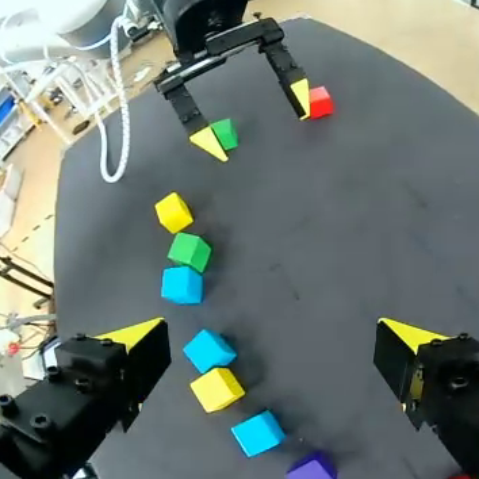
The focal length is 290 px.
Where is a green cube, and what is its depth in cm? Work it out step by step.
Pixel: (190, 252)
Endpoints: (171, 243), (209, 259)
Apparent size = sqrt((209 - 171)^2 + (259 - 243)^2) = 41 px
Real size: about 4.3 cm
Depth = focal length * real size / apparent size = 290 * 4.3 / 41 = 30.4 cm
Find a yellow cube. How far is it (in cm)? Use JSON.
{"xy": [172, 211], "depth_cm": 30.9}
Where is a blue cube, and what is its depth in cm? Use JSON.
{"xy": [260, 435], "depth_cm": 17.9}
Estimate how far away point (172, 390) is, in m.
0.24
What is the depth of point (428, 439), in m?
0.17
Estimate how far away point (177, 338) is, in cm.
26.5
